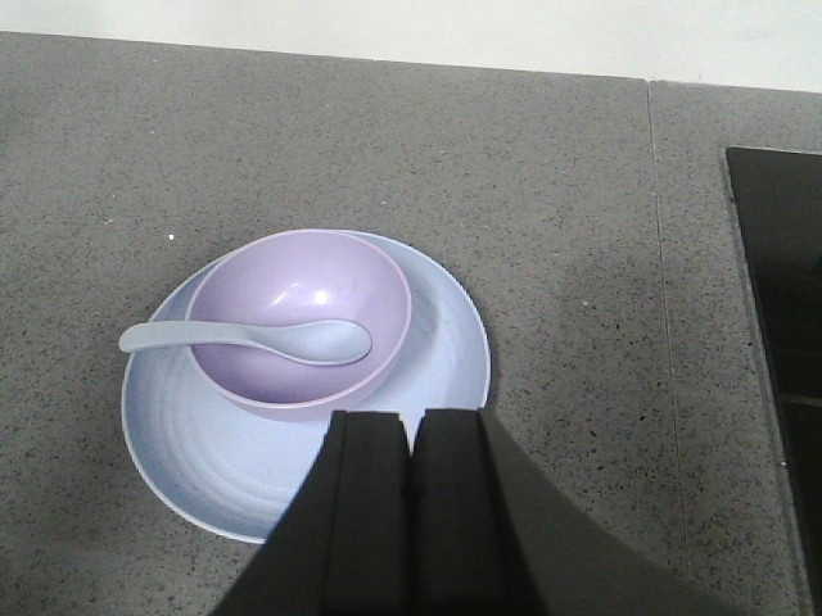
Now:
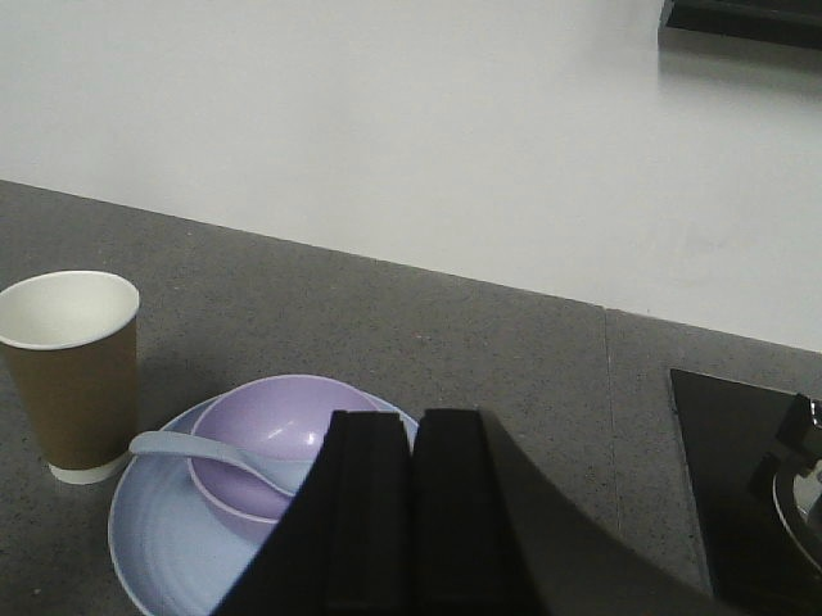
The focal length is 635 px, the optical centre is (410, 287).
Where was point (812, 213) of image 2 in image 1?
out of view
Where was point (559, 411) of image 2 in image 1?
[597, 219]
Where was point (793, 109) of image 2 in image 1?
out of view
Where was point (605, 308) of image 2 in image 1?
[647, 81]
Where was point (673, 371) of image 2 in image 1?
[730, 150]
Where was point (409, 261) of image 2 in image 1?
[410, 56]
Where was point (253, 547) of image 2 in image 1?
[280, 417]
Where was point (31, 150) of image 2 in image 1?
out of view
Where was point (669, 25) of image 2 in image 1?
out of view
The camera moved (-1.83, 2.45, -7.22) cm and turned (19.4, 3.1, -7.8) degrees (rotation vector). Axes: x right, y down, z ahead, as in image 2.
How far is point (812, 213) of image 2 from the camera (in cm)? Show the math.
Match in image 1: out of view, so can't triangulate
Depth ≈ 63.7 cm
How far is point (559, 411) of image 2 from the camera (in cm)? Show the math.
Match in image 1: (597, 219)
Lens distortion: small
Without the rotation = (597, 219) rotated by (-19.4, -3.1, 7.8) degrees = (557, 460)
Disparity in y = 460 − 411 = 49 px
Pixels from centre = 460 − 287 = 173 px
Depth = (focal length × move down − pixels from centre × move ahead) / disparity = (635 × 2.45 − 173 × (-7.22)) / 49 = (1555.75 − (-1249.06)) / 49 = 2804.81 / 49 = 57.2 cm
